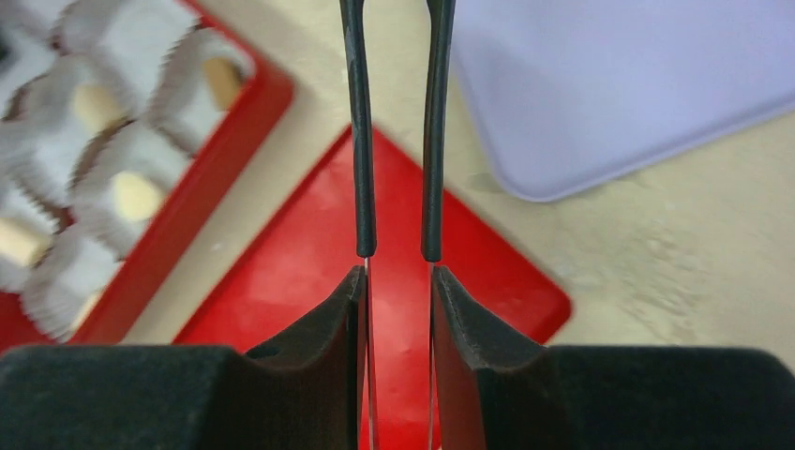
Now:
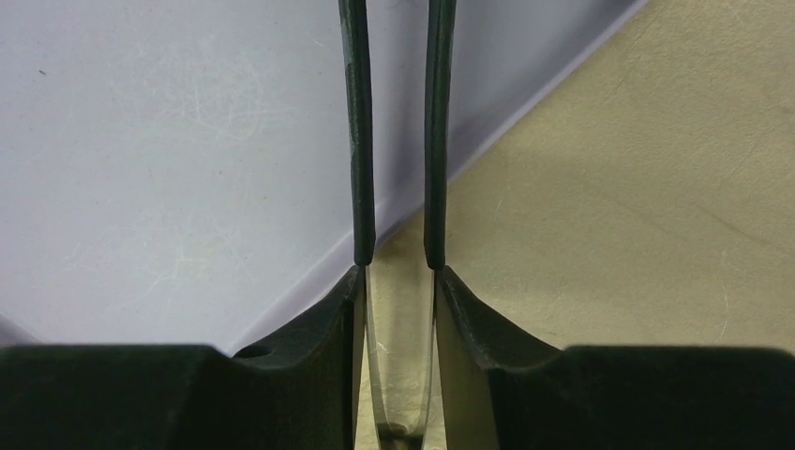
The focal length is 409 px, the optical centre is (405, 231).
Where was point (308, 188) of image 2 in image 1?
[689, 90]
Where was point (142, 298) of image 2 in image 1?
[557, 114]
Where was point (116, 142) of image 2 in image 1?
[607, 21]
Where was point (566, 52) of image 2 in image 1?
out of view
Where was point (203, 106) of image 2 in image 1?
[663, 23]
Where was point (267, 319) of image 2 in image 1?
[620, 157]
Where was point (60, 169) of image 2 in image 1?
[567, 22]
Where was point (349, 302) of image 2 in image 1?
on the gripper
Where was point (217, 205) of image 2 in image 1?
[636, 78]
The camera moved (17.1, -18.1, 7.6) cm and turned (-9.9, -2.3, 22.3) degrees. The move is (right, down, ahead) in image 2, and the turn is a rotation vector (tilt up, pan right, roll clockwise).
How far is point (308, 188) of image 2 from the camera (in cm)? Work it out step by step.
Same point in image 1: (689, 90)
Lens distortion: small
With the camera's turn undone = (689, 90) rotated by (9.9, 2.3, -22.3) degrees = (645, -117)
Shift in x = 645 - 308 = 337 px
Pixels from centre = 645 - 405 = 240 px
Depth = (focal length · move right - pixels from centre · move ahead) / shift = (409 · 17.1 - 240 · 7.6) / 337 = (6993.9 - 1824) / 337 = 5169.9 / 337 = 15.3 cm
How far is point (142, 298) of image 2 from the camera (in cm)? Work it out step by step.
Same point in image 1: (557, 114)
Lens distortion: small
With the camera's turn undone = (557, 114) rotated by (9.9, 2.3, -22.3) degrees = (513, -27)
Shift in x = 513 - 142 = 371 px
Pixels from centre = 513 - 405 = 108 px
Depth = (focal length · move right - pixels from centre · move ahead) / shift = (409 · 17.1 - 108 · 7.6) / 371 = (6993.9 - 820.8) / 371 = 6173.1 / 371 = 16.6 cm
